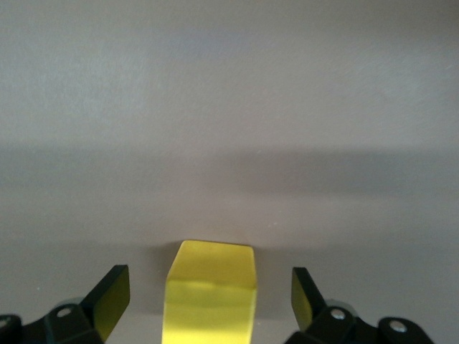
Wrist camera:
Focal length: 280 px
### Depth estimate for the small bright yellow cube at (x=209, y=289), please.
Approx. 14.7 cm.

